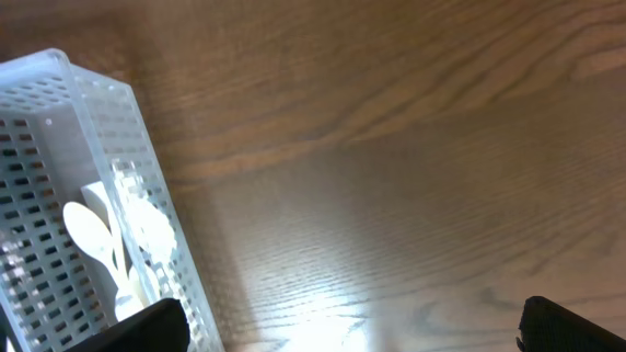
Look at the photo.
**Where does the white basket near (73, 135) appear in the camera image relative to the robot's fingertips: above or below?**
above

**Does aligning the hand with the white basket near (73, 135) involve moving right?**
nope

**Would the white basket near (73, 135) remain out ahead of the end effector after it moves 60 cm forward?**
nope

